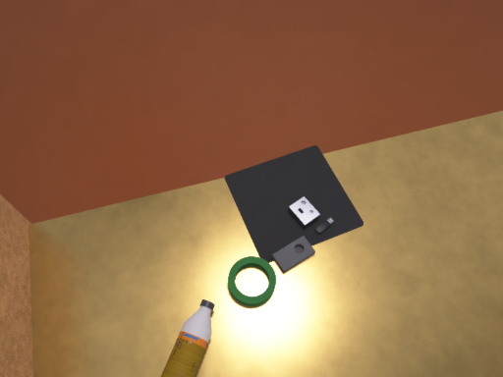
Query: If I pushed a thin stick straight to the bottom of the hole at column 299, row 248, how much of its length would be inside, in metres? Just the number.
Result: 0.013
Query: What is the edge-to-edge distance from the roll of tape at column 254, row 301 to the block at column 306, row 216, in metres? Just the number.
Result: 0.129
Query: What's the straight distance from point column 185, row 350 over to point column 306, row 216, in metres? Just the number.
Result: 0.407
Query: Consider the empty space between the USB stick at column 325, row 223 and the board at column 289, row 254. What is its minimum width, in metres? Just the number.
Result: 0.036
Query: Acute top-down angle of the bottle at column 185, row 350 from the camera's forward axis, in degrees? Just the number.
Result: 18
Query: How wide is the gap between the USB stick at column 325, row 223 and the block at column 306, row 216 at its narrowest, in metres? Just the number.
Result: 0.014
